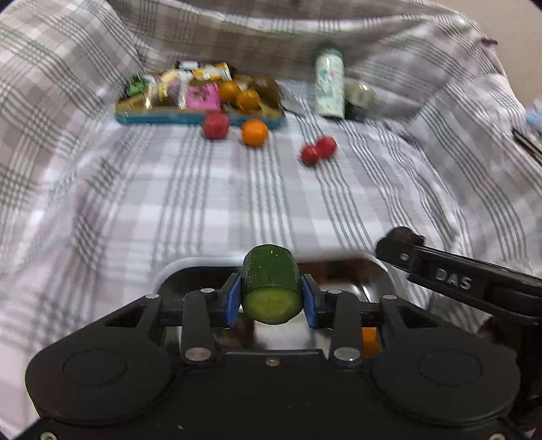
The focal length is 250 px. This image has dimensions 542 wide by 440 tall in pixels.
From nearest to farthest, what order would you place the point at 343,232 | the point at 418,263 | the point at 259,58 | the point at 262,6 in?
the point at 418,263 → the point at 343,232 → the point at 262,6 → the point at 259,58

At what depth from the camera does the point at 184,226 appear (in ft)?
0.81

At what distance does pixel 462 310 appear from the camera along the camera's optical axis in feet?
0.78

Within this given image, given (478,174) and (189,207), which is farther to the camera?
(478,174)

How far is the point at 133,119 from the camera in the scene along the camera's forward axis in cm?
34.4

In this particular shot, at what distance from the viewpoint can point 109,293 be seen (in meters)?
0.18

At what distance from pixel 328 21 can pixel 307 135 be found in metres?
0.30

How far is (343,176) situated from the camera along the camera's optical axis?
0.37 metres

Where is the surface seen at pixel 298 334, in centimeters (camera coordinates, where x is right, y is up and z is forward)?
(2.4, -10.9, 22.3)

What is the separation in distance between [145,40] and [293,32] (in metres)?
0.33

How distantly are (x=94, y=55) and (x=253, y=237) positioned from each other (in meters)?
0.45

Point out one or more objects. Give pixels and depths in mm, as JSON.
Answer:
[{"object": "shiny metal tray", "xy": [376, 274], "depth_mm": 261}]

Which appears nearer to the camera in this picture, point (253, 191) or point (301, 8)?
point (253, 191)

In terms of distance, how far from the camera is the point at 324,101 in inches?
19.09

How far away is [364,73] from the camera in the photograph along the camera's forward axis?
505 millimetres

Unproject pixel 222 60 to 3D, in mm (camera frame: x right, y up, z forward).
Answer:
(-117, 368, 491)

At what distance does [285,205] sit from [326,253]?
0.08 metres

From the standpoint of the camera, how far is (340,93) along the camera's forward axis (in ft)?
1.58
